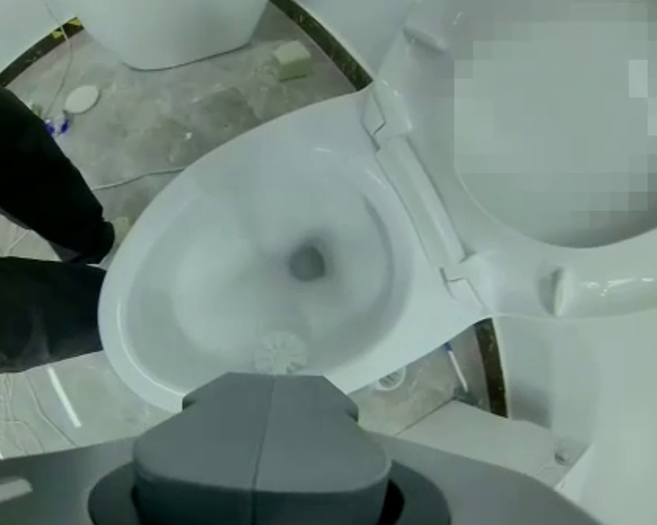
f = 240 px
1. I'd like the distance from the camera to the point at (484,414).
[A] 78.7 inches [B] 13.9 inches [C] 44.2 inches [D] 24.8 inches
[D]
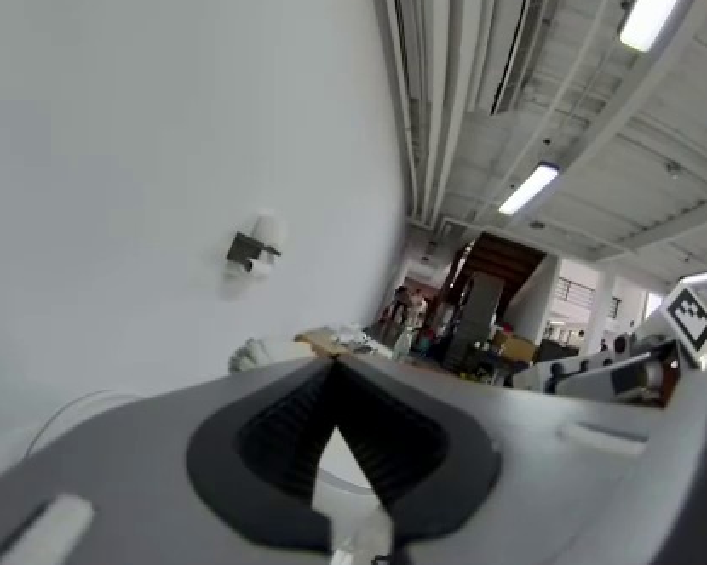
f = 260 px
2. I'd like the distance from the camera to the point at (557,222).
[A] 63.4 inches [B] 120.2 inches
[B]
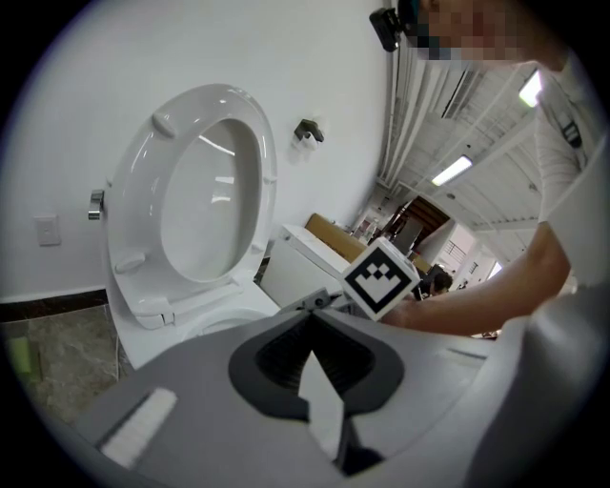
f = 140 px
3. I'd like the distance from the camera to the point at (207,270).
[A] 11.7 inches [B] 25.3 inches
[A]
